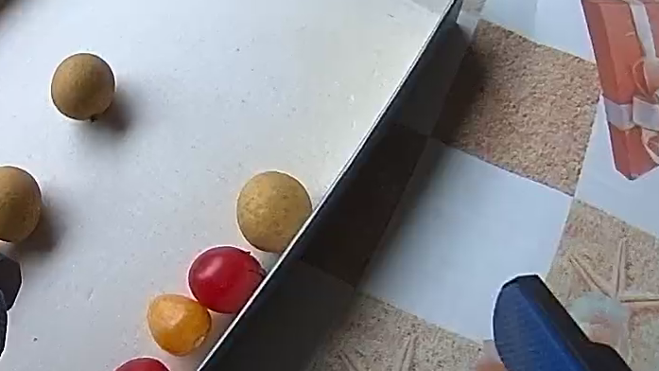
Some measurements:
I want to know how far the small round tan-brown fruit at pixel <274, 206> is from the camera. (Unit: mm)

Approximately 186 millimetres

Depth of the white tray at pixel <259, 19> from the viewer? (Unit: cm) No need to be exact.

Approximately 25 centimetres

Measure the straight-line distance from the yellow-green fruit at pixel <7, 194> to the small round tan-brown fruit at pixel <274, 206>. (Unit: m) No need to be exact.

Approximately 0.10 metres

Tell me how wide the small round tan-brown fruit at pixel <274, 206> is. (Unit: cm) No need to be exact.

Approximately 2 centimetres

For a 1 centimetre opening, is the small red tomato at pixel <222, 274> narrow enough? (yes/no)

No

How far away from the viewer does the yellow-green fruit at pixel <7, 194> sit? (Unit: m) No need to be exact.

Approximately 0.20 metres

